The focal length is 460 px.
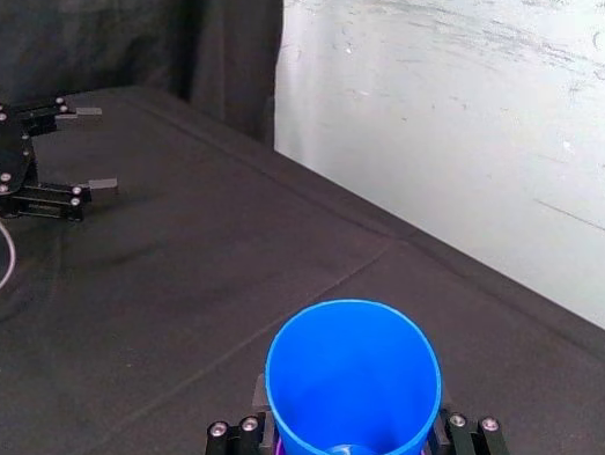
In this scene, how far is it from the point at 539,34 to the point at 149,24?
1.887ft

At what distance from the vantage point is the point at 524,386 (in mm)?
318

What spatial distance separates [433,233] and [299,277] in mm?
460

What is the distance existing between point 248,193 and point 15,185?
0.25 meters

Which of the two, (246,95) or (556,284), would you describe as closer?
(556,284)

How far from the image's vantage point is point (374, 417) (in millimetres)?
184

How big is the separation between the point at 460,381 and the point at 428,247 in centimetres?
16.1

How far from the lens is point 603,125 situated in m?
0.54

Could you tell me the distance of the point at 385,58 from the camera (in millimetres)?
755

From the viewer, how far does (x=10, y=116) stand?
0.34 metres

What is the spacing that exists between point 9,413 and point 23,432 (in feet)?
0.06

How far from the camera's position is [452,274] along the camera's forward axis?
417 millimetres

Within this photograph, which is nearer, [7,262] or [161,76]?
[7,262]

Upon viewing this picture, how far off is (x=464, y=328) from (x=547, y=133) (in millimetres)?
366

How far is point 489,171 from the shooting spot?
675 millimetres

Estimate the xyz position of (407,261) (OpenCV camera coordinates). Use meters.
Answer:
(0.101, 0.032, 0.431)

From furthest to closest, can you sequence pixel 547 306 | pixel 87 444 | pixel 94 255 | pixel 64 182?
pixel 64 182, pixel 94 255, pixel 547 306, pixel 87 444

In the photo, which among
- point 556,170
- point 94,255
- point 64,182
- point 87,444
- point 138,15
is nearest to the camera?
point 87,444

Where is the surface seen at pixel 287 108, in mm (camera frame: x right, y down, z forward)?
(-32, -255, 988)

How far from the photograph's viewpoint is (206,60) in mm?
810

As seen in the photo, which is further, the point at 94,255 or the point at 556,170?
the point at 556,170

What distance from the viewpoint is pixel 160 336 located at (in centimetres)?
34.4

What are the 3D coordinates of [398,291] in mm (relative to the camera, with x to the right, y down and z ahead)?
(85, 56, 397)
